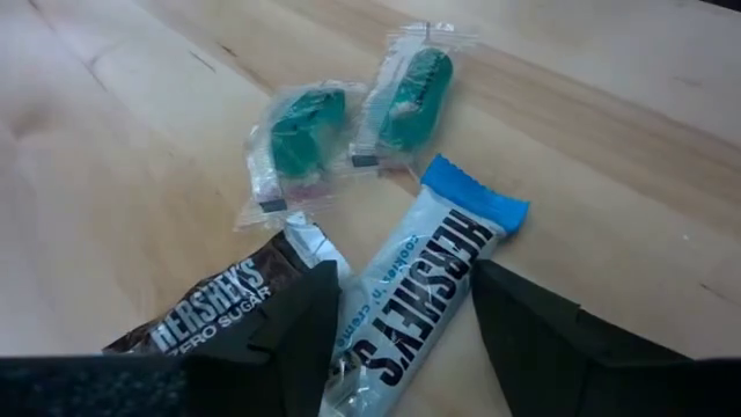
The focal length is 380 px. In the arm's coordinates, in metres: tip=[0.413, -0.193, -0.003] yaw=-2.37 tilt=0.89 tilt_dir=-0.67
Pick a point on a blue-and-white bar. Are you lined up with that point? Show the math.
Blue-and-white bar: pixel (427, 289)
Going straight down, the gripper lands at: (408, 277)
Error right in the image ≈ 0.006 m
Error up in the image ≈ -0.006 m
Image right, in the arm's axes = (cos(yaw), sin(yaw)) = (cos(-2.37), sin(-2.37)) = (-0.717, -0.697)
Image up, in the arm's axes = (-sin(yaw), cos(yaw)) = (0.697, -0.717)
Move = error right × image right + error up × image up = 0.006 × (-0.717, -0.697) + (-0.006) × (0.697, -0.717) = (-0.008, 0.000) m
Target = tip + move = (0.413, -0.193) + (-0.008, 0.000) = (0.405, -0.193) m
Length of the move = √((-0.008)² + 0.000²) = 0.008 m
Lined up (within 0.02 m)? 0.008 < 0.02, so yes
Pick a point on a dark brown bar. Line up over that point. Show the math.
Dark brown bar: pixel (208, 307)
Going straight down, the gripper lands at: (408, 277)
Error right in the image ≈ -0.055 m
Error up in the image ≈ -0.009 m
Image right, in the arm's axes = (cos(yaw), sin(yaw)) = (cos(-2.37), sin(-2.37)) = (-0.717, -0.697)
Image up, in the arm's axes = (-sin(yaw), cos(yaw)) = (0.697, -0.717)
Move = error right × image right + error up × image up = -0.055 × (-0.717, -0.697) + (-0.009) × (0.697, -0.717) = (0.033, 0.045) m
Target = tip + move = (0.413, -0.193) + (0.033, 0.045) = (0.446, -0.148) m
Length of the move = √(0.033² + 0.045²) = 0.056 m
Lined up before moving (within 0.02 m)? 0.056 ≥ 0.02, so no
